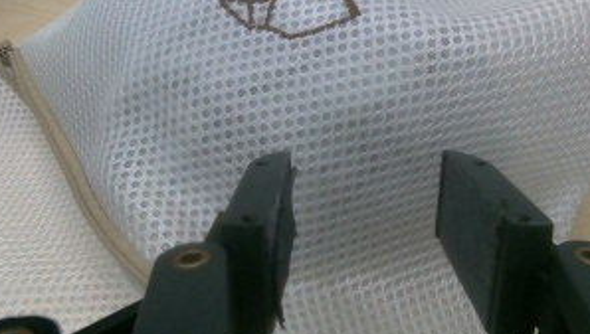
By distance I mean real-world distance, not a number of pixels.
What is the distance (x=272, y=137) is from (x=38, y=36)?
168mm

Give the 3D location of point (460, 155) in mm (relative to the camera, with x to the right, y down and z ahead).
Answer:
(38, -3, 97)

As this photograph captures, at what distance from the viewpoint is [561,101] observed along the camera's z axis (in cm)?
12.9

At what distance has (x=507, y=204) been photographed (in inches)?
2.89

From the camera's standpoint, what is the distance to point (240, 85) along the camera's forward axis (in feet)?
0.407

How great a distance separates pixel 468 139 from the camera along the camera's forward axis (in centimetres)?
12.2

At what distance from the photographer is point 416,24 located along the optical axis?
11.3 cm

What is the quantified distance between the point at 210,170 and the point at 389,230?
56 mm

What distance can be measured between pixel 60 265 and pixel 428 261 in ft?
0.448

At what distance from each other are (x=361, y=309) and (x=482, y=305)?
55 mm

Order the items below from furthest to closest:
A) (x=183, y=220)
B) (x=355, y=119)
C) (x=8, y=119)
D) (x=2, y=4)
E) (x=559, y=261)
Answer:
(x=2, y=4) → (x=8, y=119) → (x=183, y=220) → (x=355, y=119) → (x=559, y=261)

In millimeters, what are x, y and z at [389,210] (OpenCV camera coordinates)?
(28, 13, 126)

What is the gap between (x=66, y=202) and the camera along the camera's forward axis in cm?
18.9

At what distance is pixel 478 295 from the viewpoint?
0.079 metres

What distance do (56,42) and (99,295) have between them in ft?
0.399

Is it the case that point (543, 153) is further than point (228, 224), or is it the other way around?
point (543, 153)

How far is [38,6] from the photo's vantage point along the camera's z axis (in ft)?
0.941

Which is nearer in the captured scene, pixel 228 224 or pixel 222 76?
pixel 228 224

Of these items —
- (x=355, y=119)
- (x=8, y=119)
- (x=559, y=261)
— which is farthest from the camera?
(x=8, y=119)

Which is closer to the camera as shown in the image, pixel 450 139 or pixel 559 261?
pixel 559 261

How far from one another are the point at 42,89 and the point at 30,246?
7.4cm

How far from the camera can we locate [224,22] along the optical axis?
5.69 inches

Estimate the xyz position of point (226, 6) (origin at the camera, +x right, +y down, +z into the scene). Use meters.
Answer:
(-0.023, -0.055, 0.146)
